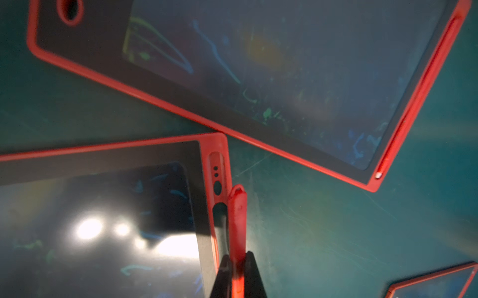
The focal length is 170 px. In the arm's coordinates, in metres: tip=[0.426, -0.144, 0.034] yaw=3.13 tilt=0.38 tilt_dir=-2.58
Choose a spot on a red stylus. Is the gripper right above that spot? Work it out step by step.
Red stylus: at (237, 219)
Where the gripper would land: (228, 238)
Gap right in the image ≈ -0.002 m
Gap up in the image ≈ 0.029 m
Image right, in the arm's axes = (cos(yaw), sin(yaw)) = (cos(3.13), sin(3.13)) = (-1.000, 0.012)
Image up, in the arm's axes = (-sin(yaw), cos(yaw)) = (-0.012, -1.000)
Move = gap right × image right + gap up × image up = -0.002 × (-1.000, 0.012) + 0.029 × (-0.012, -1.000) = (0.002, -0.029) m
New position = tip + move = (0.426, -0.144) + (0.002, -0.029) = (0.428, -0.173) m
Length of the move = √(0.002² + (-0.029)²) = 0.029 m
Lined up (within 0.02 m)? 0.029 ≥ 0.02, so no
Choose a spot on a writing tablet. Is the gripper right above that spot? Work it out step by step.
Writing tablet: at (103, 206)
Where the gripper would land: (228, 238)
Gap right in the image ≈ -0.063 m
Gap up in the image ≈ 0.033 m
Image right, in the arm's axes = (cos(yaw), sin(yaw)) = (cos(3.13), sin(3.13)) = (-1.000, 0.012)
Image up, in the arm's axes = (-sin(yaw), cos(yaw)) = (-0.012, -1.000)
Move = gap right × image right + gap up × image up = -0.063 × (-1.000, 0.012) + 0.033 × (-0.012, -1.000) = (0.063, -0.034) m
New position = tip + move = (0.426, -0.144) + (0.063, -0.034) = (0.489, -0.178) m
Length of the move = √(0.063² + (-0.034)²) = 0.072 m
Lined up (within 0.02 m)? 0.072 ≥ 0.02, so no
